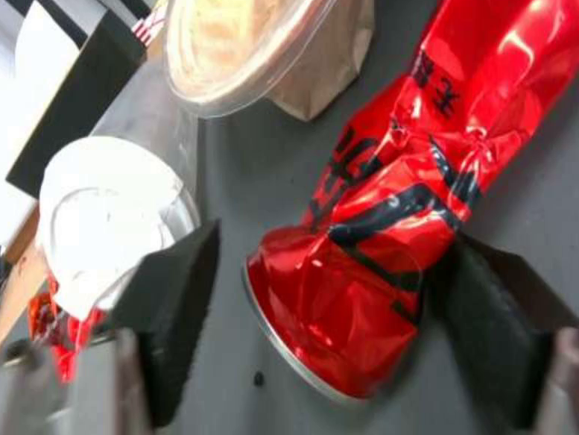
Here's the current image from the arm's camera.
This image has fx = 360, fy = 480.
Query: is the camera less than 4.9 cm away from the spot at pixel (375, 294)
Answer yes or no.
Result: No.
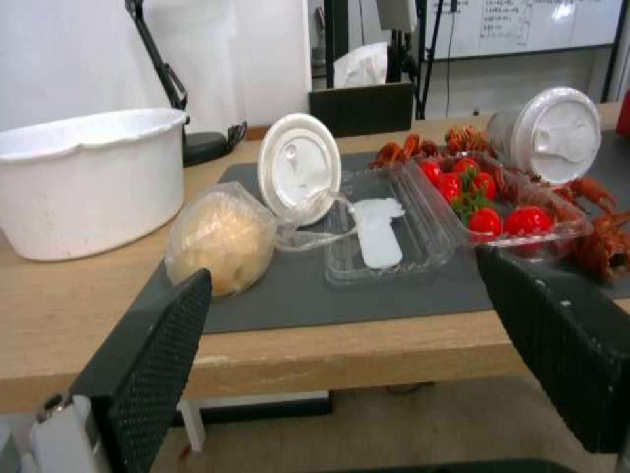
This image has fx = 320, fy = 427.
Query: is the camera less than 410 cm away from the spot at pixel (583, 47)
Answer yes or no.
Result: Yes.
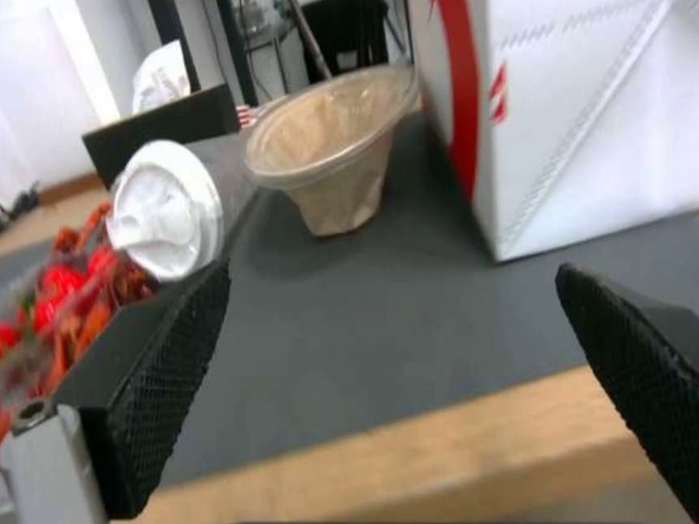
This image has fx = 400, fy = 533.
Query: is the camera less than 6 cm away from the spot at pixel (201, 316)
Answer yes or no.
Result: No.
